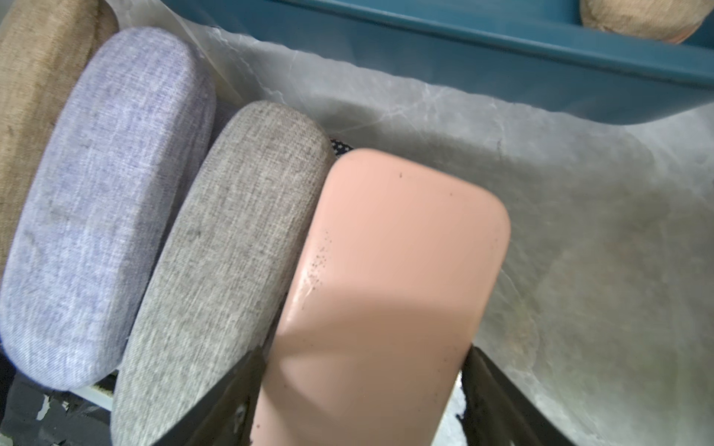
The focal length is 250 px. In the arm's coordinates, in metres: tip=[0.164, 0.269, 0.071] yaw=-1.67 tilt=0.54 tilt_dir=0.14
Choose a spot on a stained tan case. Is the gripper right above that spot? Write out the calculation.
Stained tan case: pixel (402, 256)
Spot straight below the gripper: (357, 365)
Error right in the image ≈ 0.016 m
Error up in the image ≈ 0.039 m
Image right, in the arm's axes = (cos(yaw), sin(yaw)) = (cos(-1.67), sin(-1.67)) = (-0.099, -0.995)
Image up, in the arm's axes = (-sin(yaw), cos(yaw)) = (0.995, -0.099)
Move = error right × image right + error up × image up = 0.016 × (-0.099, -0.995) + 0.039 × (0.995, -0.099) = (0.037, -0.020) m
Goal = tip + move = (0.164, 0.269) + (0.037, -0.020) = (0.201, 0.249) m
Distance to move = √(0.037² + (-0.020)²) = 0.042 m
Lined up (within 0.02 m)? 0.042 ≥ 0.02, so no
